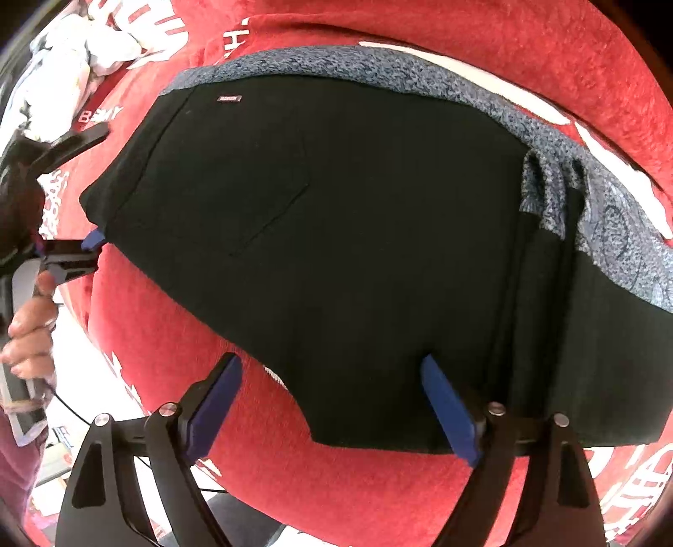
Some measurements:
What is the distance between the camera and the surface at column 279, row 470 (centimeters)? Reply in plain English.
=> The distance between the lens and the surface at column 279, row 470 is 14.4 cm.
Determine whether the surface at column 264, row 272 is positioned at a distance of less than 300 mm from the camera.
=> Yes
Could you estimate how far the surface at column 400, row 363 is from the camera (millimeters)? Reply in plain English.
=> From the viewpoint of this photo, the surface at column 400, row 363 is 121 mm away.
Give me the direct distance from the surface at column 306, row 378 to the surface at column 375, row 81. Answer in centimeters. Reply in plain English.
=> The distance separating the surface at column 306, row 378 and the surface at column 375, row 81 is roughly 19.2 cm.
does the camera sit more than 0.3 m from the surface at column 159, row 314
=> No
